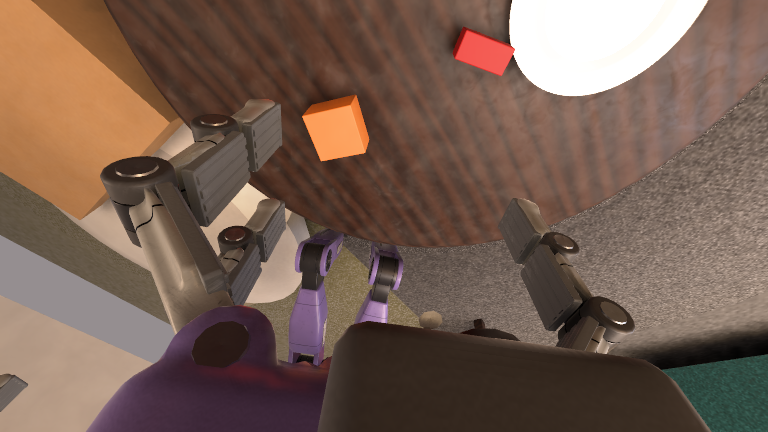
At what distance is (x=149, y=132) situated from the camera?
31.14 inches

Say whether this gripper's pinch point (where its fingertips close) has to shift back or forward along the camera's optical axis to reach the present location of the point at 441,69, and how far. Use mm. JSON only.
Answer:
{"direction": "forward", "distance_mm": 338}

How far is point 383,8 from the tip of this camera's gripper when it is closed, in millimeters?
425

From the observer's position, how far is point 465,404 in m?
0.02

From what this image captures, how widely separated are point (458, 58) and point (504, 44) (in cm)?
6.7

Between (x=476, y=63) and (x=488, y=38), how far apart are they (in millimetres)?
35

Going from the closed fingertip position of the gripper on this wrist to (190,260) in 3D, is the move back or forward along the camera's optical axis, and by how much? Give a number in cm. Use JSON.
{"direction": "back", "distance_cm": 9.8}

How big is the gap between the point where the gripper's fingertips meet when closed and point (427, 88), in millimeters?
424

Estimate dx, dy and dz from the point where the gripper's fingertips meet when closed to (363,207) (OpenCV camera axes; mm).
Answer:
(-56, -10, 541)

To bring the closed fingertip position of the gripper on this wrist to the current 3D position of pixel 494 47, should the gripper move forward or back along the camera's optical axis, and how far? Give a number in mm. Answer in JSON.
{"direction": "forward", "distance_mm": 277}

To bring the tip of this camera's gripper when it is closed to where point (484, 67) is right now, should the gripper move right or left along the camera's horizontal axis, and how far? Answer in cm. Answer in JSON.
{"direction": "right", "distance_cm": 14.8}

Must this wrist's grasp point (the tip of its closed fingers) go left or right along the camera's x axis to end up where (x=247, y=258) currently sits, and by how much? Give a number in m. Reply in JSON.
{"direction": "left", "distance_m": 0.066}

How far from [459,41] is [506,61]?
3.05 inches

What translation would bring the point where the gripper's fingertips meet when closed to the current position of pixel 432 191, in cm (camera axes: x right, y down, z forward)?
(10.1, -4.5, 49.4)

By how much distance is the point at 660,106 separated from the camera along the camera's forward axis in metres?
0.50

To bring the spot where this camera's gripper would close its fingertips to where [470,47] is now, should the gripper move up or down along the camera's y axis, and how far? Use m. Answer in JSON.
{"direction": "up", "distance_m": 0.241}

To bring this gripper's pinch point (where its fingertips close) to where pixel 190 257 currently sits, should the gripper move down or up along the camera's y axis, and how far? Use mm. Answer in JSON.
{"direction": "down", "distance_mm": 18}

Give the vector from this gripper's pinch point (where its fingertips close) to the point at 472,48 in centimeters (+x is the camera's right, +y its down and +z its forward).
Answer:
(12.5, -24.0, 28.0)

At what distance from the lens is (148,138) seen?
0.80 meters

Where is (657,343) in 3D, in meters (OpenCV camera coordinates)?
(1.615, 0.753, 1.718)
